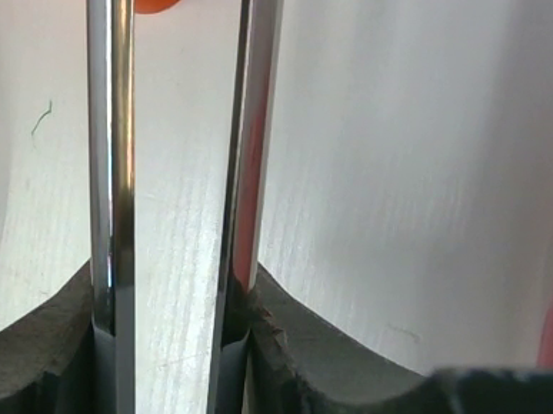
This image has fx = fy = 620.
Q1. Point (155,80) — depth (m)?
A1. 0.226 meters

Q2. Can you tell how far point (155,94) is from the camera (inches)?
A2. 8.9 inches

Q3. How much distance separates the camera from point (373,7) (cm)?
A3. 20.1 centimeters

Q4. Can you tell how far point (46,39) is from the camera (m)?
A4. 0.244 meters

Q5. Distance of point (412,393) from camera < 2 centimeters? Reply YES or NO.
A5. NO

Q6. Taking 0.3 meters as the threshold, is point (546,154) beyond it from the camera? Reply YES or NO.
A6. NO

